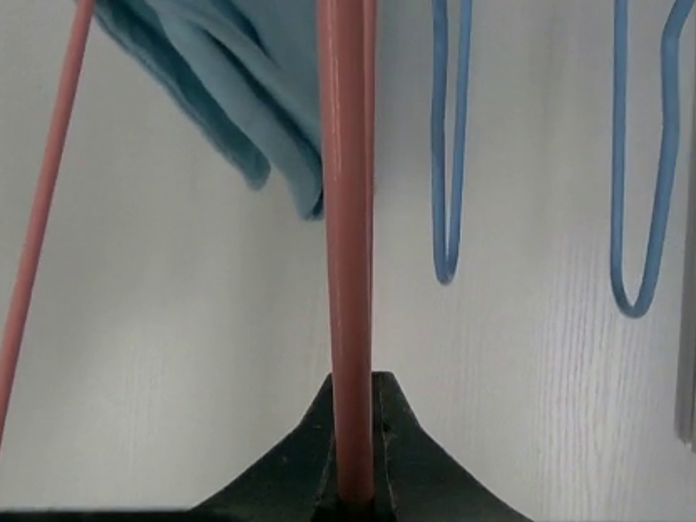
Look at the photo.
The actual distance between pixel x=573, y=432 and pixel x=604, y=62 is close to 0.262 m.
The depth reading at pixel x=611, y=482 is 0.452 m.
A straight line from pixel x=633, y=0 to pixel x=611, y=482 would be 0.339 m long.
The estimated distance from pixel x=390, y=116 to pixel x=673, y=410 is 0.291 m.
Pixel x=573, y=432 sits 0.457 m from the camera.
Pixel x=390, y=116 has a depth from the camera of 0.482 m.
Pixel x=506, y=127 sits 0.466 m from the camera.
